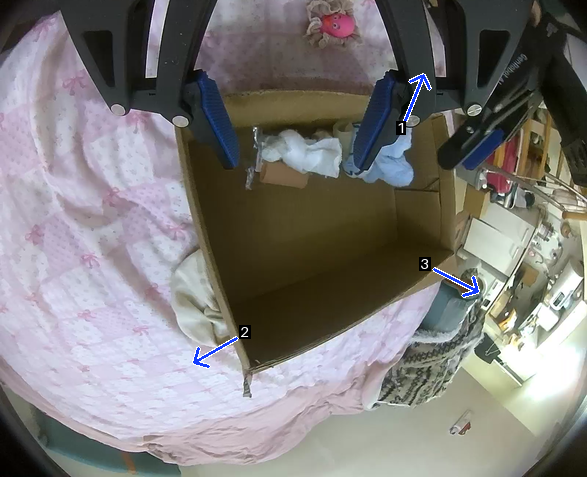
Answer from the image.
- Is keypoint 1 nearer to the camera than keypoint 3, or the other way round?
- Keypoint 1.
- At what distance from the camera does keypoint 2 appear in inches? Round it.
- 12 inches.
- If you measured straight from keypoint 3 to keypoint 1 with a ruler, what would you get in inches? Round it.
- 24 inches.
